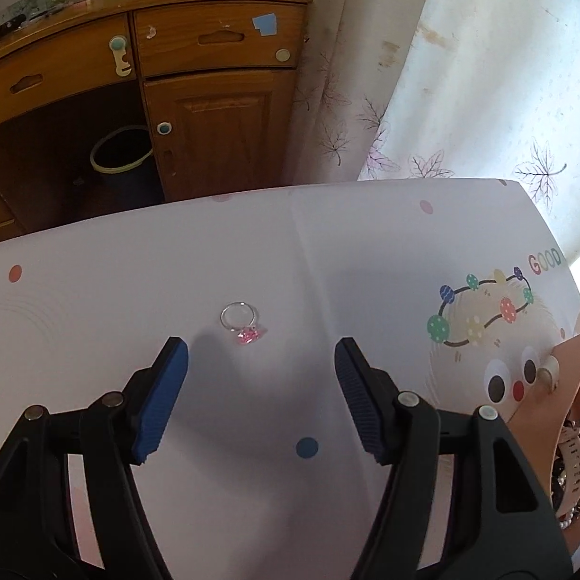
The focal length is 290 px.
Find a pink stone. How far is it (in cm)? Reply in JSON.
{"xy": [244, 325], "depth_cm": 14.0}
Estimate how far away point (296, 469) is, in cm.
10.7
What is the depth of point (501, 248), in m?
0.184
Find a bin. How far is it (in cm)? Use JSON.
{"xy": [123, 154], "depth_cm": 83.7}
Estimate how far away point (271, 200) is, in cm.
18.1
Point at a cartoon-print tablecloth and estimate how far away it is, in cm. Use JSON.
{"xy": [317, 249], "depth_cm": 16.6}
